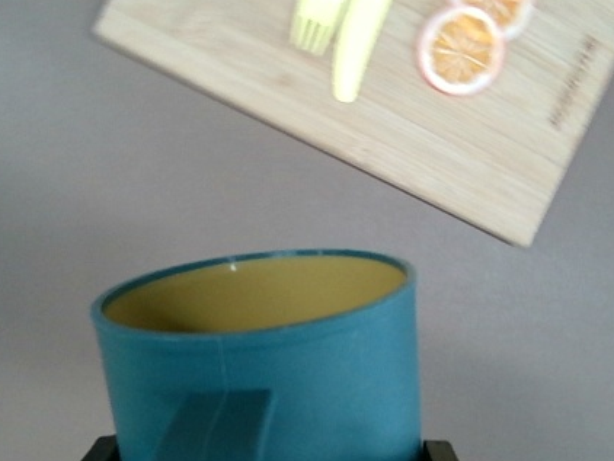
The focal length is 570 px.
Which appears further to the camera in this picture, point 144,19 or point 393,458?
point 144,19

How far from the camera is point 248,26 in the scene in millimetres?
372

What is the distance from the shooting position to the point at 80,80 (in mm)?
373

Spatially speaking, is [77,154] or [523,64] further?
[523,64]

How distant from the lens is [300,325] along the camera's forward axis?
0.102 m

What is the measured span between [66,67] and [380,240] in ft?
0.787

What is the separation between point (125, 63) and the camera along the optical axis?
0.377 metres

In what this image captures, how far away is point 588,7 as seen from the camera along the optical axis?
0.406m

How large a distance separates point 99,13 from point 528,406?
416 mm

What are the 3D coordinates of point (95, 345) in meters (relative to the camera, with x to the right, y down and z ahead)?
(-0.144, 0.078, 0.379)

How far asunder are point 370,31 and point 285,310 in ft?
0.874

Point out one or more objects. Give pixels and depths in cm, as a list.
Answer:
- cup [277,375]: 10.1 cm

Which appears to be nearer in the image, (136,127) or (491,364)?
(136,127)

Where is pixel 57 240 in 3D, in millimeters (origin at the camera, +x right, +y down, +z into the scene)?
(-165, 7, 374)

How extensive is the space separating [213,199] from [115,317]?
25.6 centimetres

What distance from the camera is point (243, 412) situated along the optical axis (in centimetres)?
9.8

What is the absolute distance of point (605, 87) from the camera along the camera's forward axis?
42.5 centimetres

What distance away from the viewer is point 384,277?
15.3 centimetres
